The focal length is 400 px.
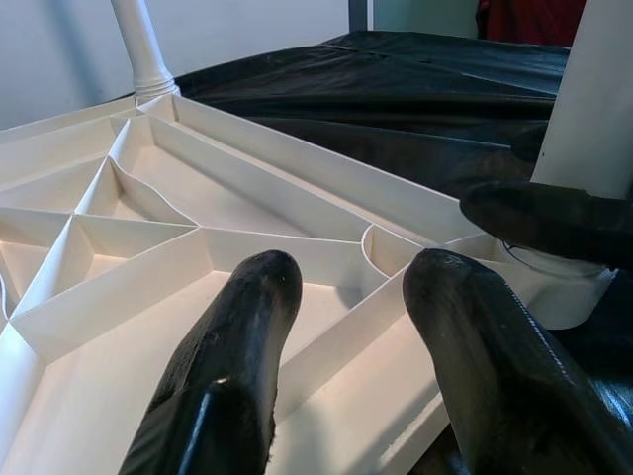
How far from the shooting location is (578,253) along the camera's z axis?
151 millimetres

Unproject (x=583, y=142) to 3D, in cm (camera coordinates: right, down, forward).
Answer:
(9.8, -3.7, 15.0)

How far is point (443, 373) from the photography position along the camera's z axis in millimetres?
82

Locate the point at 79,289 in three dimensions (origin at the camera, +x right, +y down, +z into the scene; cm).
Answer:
(-11.1, 2.3, 18.3)

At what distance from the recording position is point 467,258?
0.085 metres

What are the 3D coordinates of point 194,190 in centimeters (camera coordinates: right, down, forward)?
(-10.2, -3.9, 32.0)

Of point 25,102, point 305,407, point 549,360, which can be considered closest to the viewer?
point 549,360

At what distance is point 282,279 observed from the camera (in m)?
0.088

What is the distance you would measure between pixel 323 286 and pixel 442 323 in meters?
0.124

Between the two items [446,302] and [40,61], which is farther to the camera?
[40,61]

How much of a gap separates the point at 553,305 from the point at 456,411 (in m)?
0.126

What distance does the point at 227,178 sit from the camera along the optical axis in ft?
1.029

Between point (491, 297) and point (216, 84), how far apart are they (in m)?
0.663

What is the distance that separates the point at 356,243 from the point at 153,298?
111mm

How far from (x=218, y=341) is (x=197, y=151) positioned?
1.007 feet

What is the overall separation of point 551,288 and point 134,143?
361 mm

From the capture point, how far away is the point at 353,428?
14.3 centimetres

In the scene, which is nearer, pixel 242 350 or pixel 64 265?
pixel 242 350

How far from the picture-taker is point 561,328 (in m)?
0.183

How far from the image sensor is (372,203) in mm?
254

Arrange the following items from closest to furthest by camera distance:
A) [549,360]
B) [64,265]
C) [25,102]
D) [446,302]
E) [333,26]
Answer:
[549,360] < [446,302] < [64,265] < [25,102] < [333,26]

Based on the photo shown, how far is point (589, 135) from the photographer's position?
147mm

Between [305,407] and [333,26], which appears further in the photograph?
[333,26]
